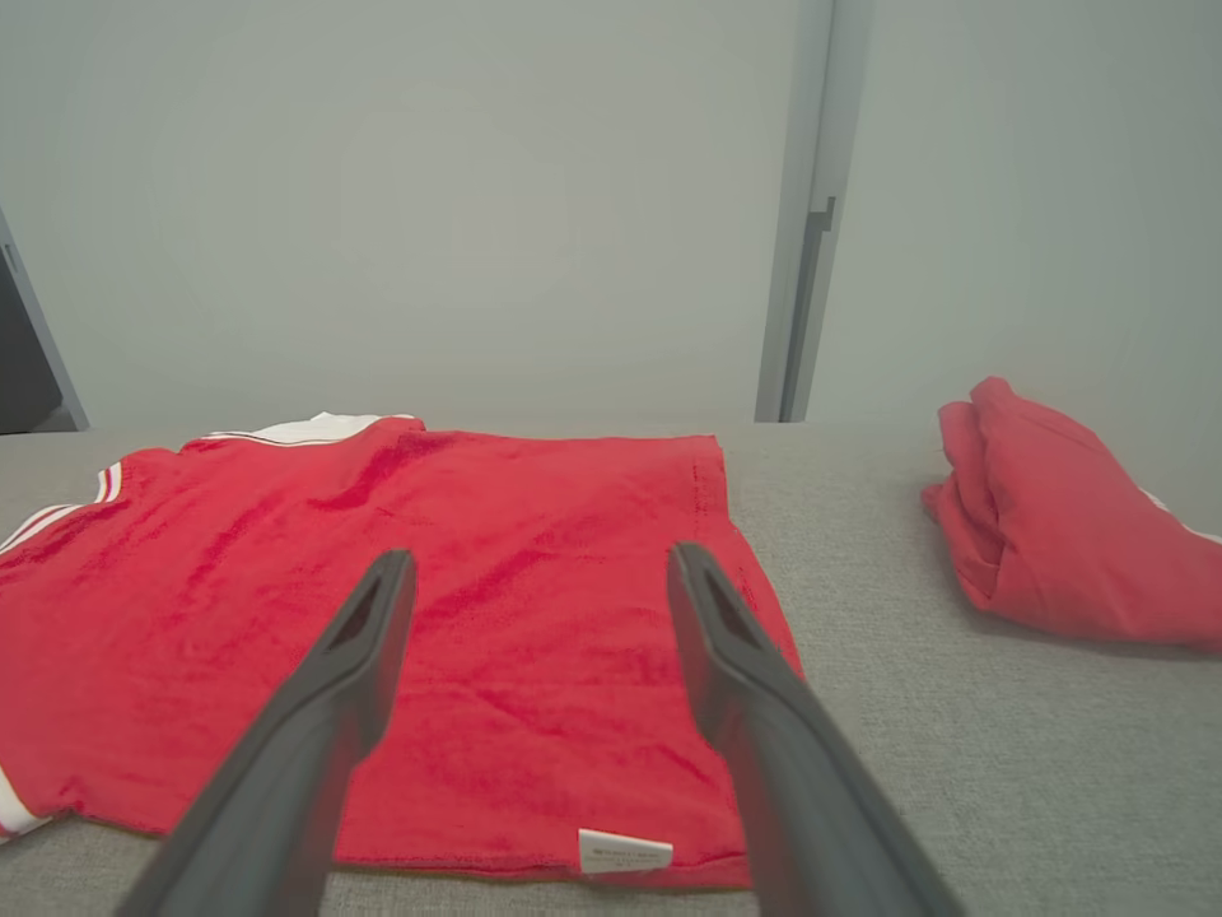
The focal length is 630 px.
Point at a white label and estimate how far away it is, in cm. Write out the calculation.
Location: (624, 850)
Endpoints: (579, 852), (672, 852)
Size in the image = 672 − 579 = 93 px
Physical size ≈ 2.8 cm
Depth = focal length × physical size ÷ size in the image = 630 × 2.8 ÷ 93 = 19.0 cm
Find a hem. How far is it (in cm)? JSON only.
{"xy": [483, 874], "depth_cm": 19.9}
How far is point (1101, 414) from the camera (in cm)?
73.4
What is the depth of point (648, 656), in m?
0.261
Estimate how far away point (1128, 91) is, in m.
0.572
